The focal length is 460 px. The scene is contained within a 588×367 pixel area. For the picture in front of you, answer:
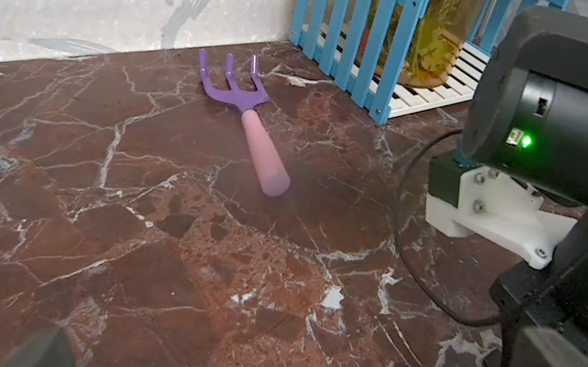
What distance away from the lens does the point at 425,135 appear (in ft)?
1.769

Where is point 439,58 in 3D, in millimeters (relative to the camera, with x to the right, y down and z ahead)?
(185, -150, 576)

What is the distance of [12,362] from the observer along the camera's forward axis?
88mm

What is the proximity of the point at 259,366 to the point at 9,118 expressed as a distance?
0.306 meters

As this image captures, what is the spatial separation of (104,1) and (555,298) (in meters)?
0.522

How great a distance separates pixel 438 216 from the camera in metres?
0.323

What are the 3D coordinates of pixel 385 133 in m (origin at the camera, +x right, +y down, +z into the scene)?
(0.103, -0.056, 0.525)

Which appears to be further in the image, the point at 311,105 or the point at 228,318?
the point at 311,105

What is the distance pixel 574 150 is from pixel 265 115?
0.353 metres

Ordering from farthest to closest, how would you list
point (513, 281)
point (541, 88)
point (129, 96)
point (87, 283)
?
point (129, 96)
point (87, 283)
point (513, 281)
point (541, 88)

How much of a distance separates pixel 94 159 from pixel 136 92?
10.9cm

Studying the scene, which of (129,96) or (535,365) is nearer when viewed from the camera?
(535,365)

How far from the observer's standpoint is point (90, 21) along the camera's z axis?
1.749 feet

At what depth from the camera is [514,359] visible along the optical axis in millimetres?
105

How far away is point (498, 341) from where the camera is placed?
361 mm

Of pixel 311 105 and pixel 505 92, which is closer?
pixel 505 92

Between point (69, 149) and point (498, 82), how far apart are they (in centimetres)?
35.6

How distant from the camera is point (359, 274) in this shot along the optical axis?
1.240 feet

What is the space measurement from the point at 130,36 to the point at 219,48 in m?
0.114

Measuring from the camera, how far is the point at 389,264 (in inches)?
15.35

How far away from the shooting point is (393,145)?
51.3cm

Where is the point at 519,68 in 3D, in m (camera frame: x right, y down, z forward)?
(0.091, -0.044, 0.183)

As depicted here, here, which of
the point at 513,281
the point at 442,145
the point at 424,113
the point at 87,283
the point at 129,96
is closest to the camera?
the point at 513,281
